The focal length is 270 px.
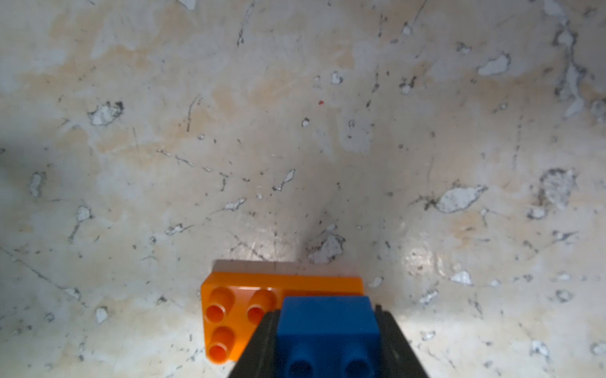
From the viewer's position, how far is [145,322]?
0.127 metres

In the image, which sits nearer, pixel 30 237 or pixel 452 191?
pixel 452 191

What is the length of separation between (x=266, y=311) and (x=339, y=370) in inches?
1.30

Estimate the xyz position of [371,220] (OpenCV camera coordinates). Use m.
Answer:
(0.027, 0.011, 0.105)

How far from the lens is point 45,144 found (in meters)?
0.113

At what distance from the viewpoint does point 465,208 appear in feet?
0.329

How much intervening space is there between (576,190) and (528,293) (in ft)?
0.136

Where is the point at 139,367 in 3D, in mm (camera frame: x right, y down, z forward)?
(-74, 76, 132)

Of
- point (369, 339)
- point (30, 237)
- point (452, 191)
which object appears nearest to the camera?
point (369, 339)

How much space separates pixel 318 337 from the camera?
0.074m

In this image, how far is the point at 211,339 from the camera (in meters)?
0.102

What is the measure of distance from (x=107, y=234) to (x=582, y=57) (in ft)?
0.621

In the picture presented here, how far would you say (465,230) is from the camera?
102 millimetres

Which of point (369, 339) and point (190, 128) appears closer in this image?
point (369, 339)

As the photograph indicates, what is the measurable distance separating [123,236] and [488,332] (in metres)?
0.155

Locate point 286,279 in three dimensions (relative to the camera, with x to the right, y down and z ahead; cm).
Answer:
(-0.6, 3.2, 10.6)

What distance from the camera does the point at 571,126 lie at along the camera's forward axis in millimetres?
90

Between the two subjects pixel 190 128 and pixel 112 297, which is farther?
pixel 112 297

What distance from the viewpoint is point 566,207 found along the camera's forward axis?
9.6 cm

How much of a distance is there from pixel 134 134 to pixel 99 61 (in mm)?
27

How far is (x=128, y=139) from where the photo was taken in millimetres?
108

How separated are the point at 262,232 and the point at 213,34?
71 mm

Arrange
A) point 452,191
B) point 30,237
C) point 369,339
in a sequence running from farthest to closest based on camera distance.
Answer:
point 30,237, point 452,191, point 369,339
